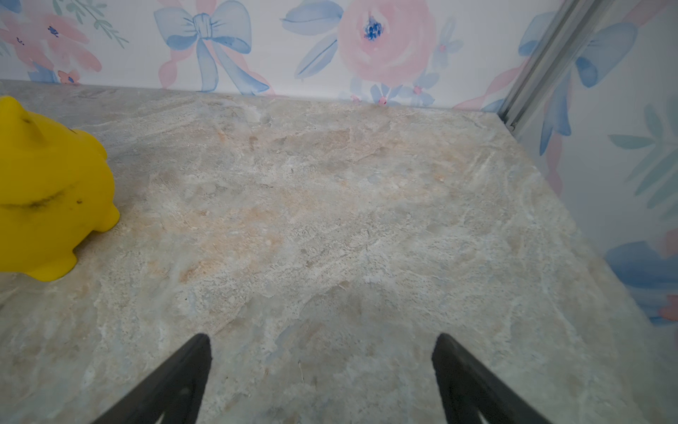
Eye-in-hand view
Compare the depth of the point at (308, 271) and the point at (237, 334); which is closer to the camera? the point at (237, 334)
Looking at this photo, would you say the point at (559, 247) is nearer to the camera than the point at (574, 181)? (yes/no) yes
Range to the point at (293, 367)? 17.2 cm
